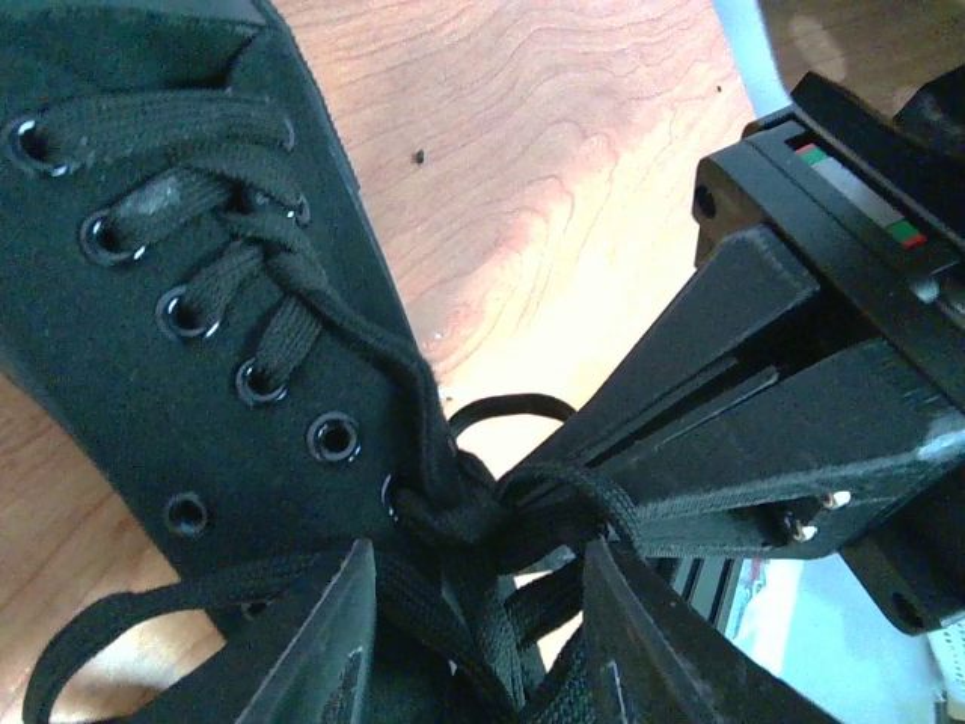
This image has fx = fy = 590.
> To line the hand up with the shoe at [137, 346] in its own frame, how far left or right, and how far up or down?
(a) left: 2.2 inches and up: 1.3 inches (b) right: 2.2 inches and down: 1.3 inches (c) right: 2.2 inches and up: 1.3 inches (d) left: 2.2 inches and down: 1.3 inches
(a)
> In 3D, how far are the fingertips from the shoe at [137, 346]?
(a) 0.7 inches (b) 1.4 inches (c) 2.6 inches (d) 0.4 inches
(c)
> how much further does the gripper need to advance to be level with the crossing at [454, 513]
0.5 inches
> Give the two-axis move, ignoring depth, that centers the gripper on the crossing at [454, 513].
Left: 0.2 inches and up: 0.1 inches
